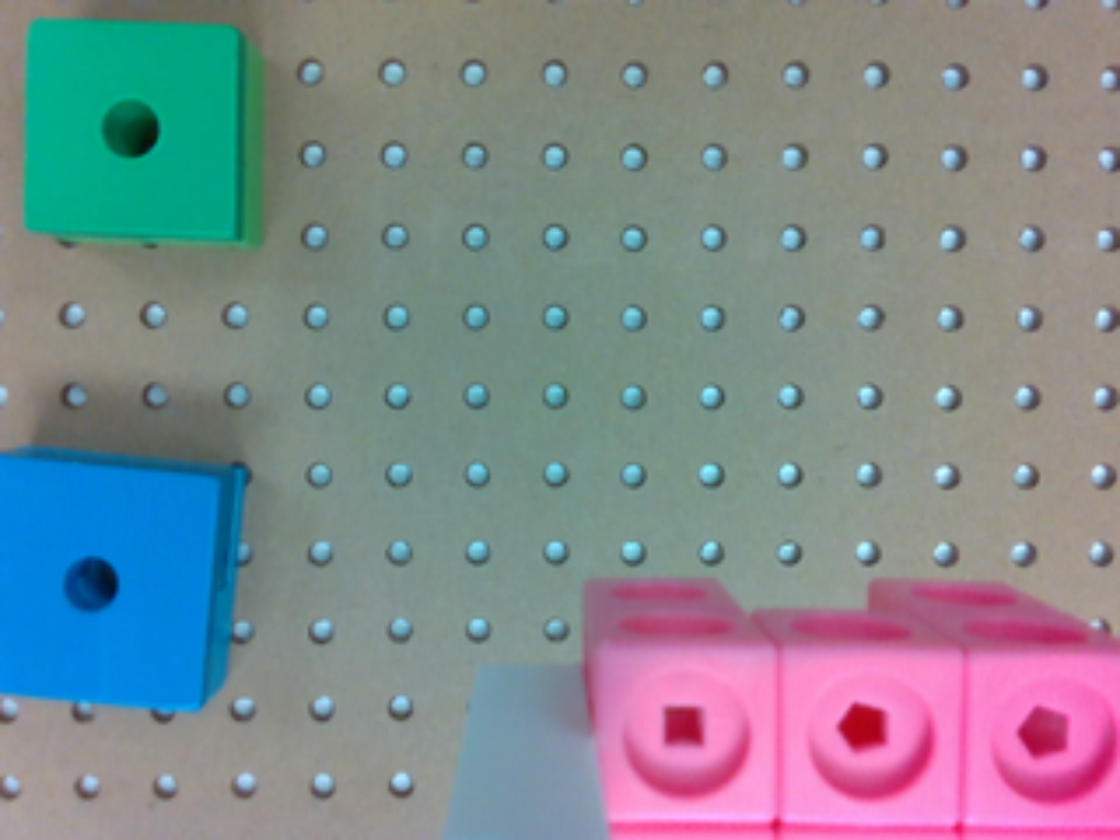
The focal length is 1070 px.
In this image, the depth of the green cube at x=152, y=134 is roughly 0.331 meters.
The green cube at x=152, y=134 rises 0.031 meters from the tabletop.
